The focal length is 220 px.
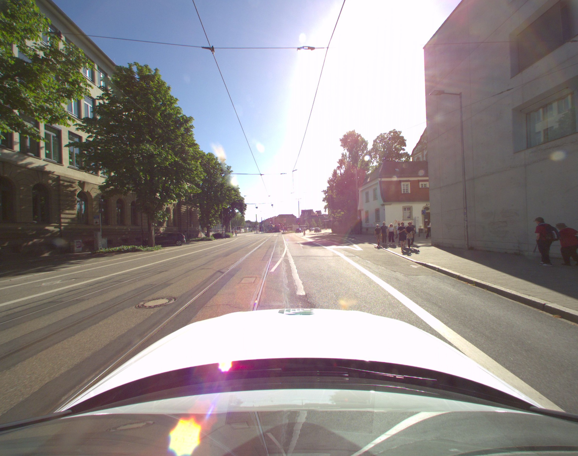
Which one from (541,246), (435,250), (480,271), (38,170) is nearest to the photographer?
(480,271)

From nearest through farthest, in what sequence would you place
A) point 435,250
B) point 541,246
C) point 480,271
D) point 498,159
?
point 480,271 < point 541,246 < point 498,159 < point 435,250

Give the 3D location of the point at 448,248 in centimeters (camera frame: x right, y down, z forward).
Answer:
(901, 126, 1250)

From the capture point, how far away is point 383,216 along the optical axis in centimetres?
2997

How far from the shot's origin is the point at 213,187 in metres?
32.3

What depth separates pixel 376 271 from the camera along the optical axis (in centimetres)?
760

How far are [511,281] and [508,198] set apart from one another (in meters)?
6.51

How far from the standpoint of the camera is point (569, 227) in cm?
696

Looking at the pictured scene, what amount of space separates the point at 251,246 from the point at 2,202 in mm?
16364

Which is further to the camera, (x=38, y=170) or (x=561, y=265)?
(x=38, y=170)

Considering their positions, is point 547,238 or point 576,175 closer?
point 547,238

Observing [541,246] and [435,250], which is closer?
[541,246]

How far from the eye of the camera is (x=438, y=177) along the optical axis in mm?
14062

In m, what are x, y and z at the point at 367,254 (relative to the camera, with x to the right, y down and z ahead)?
(4.30, 1.57, 12.43)

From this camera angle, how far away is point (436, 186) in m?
14.3

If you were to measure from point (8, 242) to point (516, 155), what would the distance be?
93.7ft

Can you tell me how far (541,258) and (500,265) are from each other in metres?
1.21

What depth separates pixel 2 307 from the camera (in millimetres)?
4990

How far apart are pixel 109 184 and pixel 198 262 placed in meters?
14.0

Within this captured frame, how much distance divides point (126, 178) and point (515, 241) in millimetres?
25297

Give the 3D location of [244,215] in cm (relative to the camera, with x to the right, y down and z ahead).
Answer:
(-1085, -243, 4870)

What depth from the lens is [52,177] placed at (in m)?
16.8

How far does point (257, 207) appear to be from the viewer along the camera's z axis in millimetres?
41024
